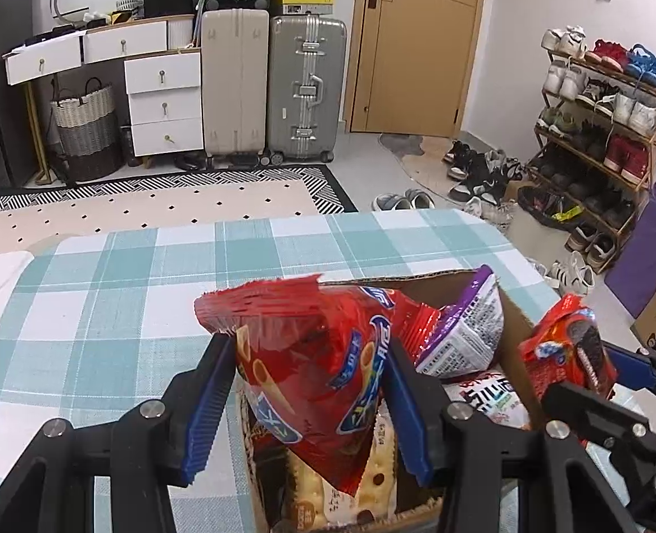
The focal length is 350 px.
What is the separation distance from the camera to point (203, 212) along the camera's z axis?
1447 millimetres

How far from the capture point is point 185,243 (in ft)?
1.52

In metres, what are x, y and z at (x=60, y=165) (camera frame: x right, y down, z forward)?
(-1.646, -0.612, 1.594)

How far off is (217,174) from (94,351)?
1.58 m

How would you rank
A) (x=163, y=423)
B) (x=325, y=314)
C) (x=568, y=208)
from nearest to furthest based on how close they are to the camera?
(x=163, y=423)
(x=325, y=314)
(x=568, y=208)

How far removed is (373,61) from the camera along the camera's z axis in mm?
2160

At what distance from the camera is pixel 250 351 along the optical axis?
10.2 cm

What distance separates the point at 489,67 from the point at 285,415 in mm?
3092

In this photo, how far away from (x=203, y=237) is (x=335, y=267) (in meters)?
0.20

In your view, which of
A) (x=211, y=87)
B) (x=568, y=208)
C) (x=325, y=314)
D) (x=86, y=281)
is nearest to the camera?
(x=325, y=314)

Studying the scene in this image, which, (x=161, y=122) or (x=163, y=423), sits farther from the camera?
(x=161, y=122)

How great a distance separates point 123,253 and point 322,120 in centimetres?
162.5

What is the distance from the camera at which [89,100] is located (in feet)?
4.35

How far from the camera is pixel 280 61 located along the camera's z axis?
1543 millimetres

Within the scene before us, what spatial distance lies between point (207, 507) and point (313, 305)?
234 mm

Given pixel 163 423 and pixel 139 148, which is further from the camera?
pixel 139 148

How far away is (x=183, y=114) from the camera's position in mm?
1590

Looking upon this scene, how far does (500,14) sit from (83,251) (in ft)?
10.09

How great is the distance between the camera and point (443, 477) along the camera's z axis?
0.210ft

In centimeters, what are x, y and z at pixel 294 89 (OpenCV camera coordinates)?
(-16.7, -93.7, 166.1)

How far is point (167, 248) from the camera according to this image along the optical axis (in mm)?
450

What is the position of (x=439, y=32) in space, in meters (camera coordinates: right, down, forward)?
(0.893, -1.778, 2.117)

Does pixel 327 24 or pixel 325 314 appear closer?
pixel 325 314
